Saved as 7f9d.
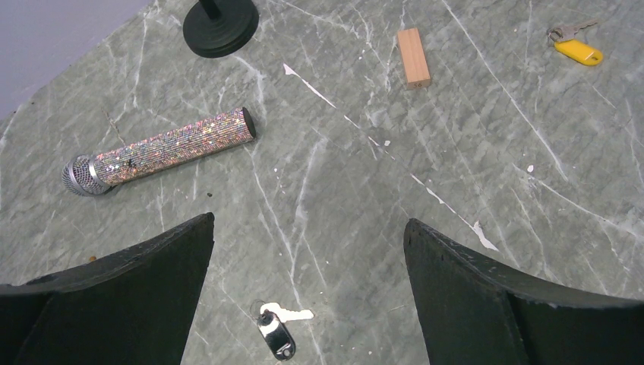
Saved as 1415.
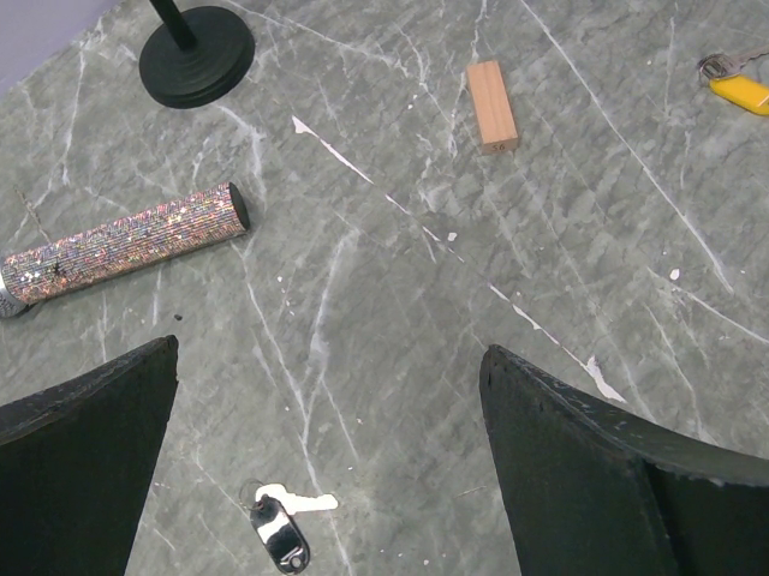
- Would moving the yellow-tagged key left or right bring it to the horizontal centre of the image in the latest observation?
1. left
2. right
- 1
